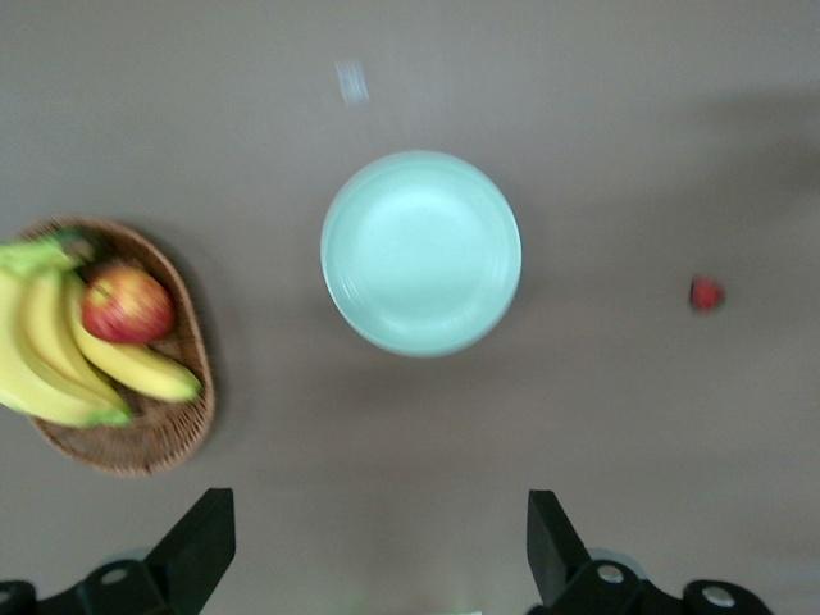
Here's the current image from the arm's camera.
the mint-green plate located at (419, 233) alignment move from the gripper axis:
1.5 cm to the right, 11.2 cm up
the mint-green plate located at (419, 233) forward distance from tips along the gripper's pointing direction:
35.3 cm
